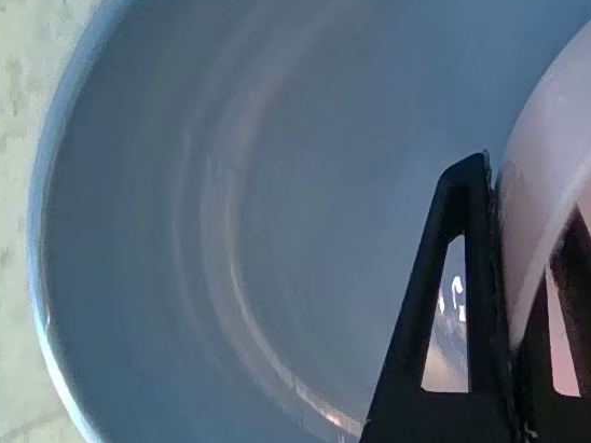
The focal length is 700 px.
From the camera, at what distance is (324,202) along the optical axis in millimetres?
152

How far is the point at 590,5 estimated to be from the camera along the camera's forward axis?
0.123 metres

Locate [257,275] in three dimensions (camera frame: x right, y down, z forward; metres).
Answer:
(-0.008, 0.012, 0.163)

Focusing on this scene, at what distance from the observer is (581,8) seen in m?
0.123

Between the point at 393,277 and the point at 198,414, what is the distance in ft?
0.189

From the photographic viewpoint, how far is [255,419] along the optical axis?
17.8cm

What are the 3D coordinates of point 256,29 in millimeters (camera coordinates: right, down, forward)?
(-7, -36, 133)

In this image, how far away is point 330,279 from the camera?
0.528ft

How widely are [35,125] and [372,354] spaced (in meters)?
0.088

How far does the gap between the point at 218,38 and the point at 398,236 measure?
0.181ft

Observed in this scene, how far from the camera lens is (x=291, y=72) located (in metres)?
0.138

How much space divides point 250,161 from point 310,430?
2.88 inches

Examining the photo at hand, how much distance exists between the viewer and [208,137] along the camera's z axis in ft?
0.483

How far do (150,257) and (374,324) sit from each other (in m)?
0.052

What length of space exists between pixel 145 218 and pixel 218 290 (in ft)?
0.078

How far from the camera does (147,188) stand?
0.152m

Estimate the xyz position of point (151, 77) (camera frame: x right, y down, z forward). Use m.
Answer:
(-0.026, -0.027, 0.139)

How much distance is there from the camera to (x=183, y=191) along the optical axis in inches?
6.03
